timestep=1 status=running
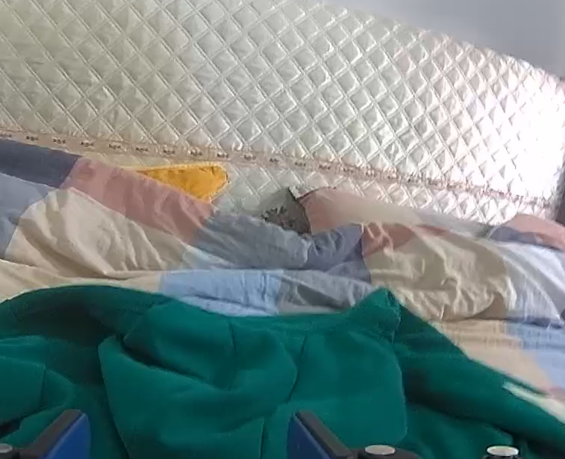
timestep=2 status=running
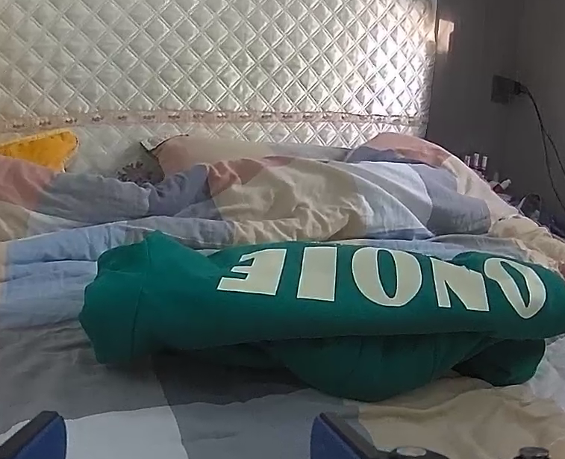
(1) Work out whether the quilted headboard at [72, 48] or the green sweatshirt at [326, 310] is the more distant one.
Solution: The quilted headboard, it's more distant.
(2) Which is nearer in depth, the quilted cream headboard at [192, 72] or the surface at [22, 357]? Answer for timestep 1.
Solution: Should be the surface at [22, 357].
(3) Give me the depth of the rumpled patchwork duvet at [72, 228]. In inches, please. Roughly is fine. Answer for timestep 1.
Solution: 31 in or so.
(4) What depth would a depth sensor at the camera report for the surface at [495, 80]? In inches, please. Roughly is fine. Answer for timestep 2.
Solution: About 66 in from the camera.
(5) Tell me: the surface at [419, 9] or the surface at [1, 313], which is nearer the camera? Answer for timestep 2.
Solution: The surface at [1, 313] is in front.
